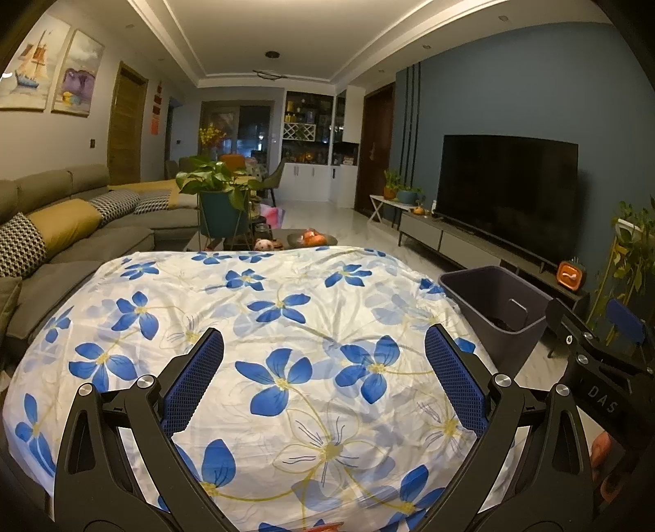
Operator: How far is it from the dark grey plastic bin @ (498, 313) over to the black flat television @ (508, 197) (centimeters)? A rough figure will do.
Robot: 149 centimeters
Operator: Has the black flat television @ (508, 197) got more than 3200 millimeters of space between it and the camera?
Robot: no
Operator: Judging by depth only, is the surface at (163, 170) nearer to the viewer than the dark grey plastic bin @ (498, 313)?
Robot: no
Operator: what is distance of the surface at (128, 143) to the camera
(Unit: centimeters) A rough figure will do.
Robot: 223 centimeters
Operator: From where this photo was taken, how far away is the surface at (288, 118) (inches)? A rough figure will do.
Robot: 176 inches
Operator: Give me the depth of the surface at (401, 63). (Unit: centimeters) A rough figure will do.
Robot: 256 centimeters
